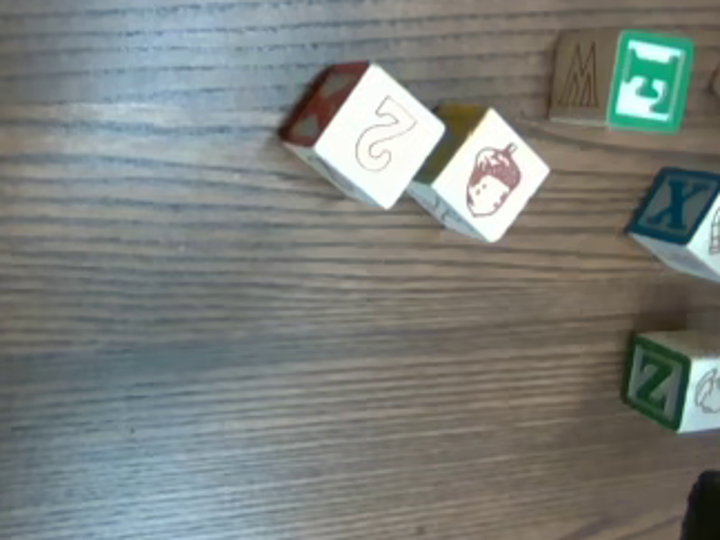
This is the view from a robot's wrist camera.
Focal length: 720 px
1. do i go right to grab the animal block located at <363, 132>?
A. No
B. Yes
B
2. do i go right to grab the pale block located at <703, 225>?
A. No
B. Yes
B
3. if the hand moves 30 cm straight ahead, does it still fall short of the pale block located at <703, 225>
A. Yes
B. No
B
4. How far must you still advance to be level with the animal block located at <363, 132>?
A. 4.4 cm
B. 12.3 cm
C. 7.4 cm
B
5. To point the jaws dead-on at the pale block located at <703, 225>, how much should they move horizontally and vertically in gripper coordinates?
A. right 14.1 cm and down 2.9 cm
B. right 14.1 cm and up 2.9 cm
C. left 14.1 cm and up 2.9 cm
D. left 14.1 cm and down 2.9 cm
A
